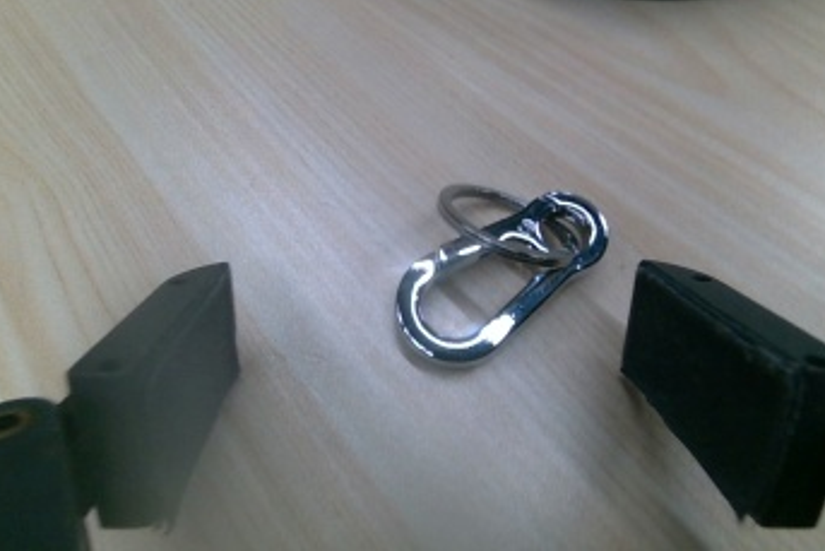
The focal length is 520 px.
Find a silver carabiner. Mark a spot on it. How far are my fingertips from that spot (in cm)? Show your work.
Where the fingertips would meet: at (425, 292), depth: about 11.2 cm
Silver carabiner: at (511, 239), depth: about 11.4 cm
Ahead = object depth - fingertip depth = 11.4 - 11.2 = 0.2 cm
Right of the fingertips: about 1.9 cm
Down from the fingertips: about -1.1 cm
Straight-line distance = sqrt(ahead^2 + right^2 + down^2) = sqrt(0.2^2 + 1.9^2 + (-1.1)^2) = 2.2 cm
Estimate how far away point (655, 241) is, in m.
0.12
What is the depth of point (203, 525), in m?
0.09
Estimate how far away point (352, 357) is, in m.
0.10
